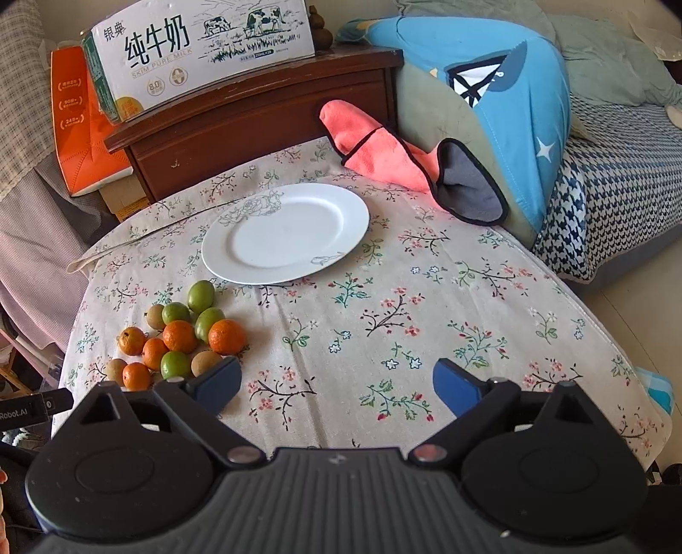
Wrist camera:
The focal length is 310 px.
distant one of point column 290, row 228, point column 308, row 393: Point column 290, row 228
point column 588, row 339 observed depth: 218 millimeters
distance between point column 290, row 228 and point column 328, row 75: 253 millimeters
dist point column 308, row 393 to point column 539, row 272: 255 millimeters
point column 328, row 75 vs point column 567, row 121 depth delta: 173 millimeters
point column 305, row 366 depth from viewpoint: 246 millimeters
